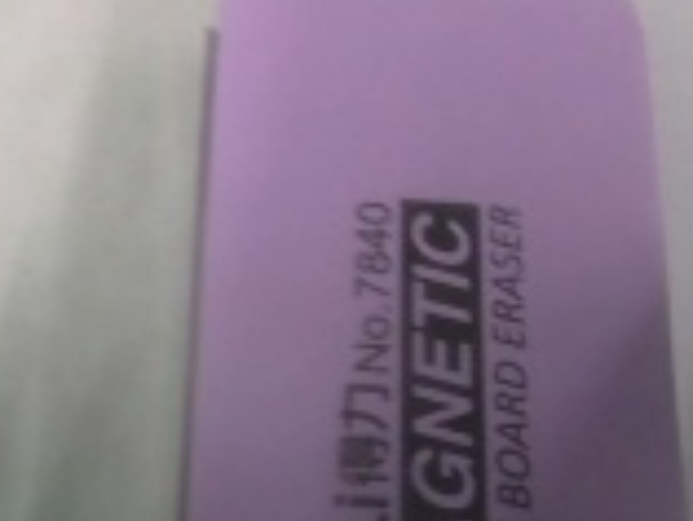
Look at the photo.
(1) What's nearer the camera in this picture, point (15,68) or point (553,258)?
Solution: Point (553,258).
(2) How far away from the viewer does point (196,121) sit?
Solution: 5.3 in.
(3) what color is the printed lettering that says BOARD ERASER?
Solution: dark grey or black
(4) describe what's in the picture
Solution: A close-up of a purple magnetic board eraser with sideways printed text, against a pale greyish-white background.
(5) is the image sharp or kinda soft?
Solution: It's soft and a bit blurry, though the larger printed text is still readable.
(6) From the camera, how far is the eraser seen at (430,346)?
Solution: 4.0 in.
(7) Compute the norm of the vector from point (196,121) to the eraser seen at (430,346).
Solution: 2.1 in.
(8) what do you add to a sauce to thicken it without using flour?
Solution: a cornstarch slurry
